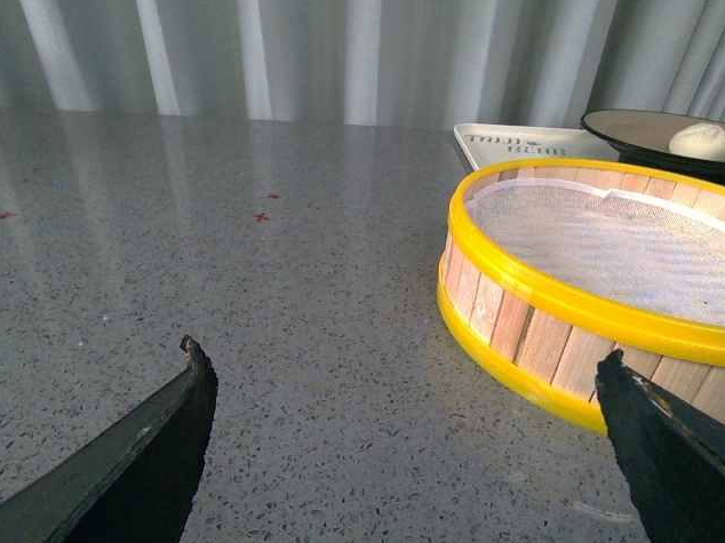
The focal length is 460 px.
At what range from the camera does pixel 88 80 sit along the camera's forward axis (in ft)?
2.21

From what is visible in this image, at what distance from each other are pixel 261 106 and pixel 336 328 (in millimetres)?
513

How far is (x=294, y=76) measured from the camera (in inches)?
26.49

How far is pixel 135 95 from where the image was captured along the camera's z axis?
0.70 m

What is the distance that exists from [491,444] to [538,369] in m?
0.04

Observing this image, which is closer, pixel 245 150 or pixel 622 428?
pixel 622 428

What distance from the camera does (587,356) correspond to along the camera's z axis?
0.20 meters

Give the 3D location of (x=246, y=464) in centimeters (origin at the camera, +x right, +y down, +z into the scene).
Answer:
(-4.9, 8.2, 19.2)

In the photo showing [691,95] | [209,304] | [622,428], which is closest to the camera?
[622,428]

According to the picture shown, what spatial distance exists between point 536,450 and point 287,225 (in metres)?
0.26

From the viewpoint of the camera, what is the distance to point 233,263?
332 millimetres

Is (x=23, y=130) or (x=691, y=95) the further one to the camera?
(x=691, y=95)

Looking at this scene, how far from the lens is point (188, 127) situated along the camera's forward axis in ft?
2.12

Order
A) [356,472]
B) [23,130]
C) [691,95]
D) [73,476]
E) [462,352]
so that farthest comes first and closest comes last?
[691,95] → [23,130] → [462,352] → [356,472] → [73,476]

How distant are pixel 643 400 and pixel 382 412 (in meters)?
0.15

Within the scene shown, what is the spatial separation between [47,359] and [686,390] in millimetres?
309

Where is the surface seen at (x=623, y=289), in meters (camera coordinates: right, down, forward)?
(0.156, 0.011, 0.271)

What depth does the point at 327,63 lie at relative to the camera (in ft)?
2.20

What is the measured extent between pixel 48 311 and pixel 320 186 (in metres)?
0.27

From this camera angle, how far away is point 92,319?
0.887 ft

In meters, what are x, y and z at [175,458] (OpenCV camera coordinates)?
(-0.033, 0.033, 0.080)

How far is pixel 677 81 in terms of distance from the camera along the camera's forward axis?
65.6 cm

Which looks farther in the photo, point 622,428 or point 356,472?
point 356,472
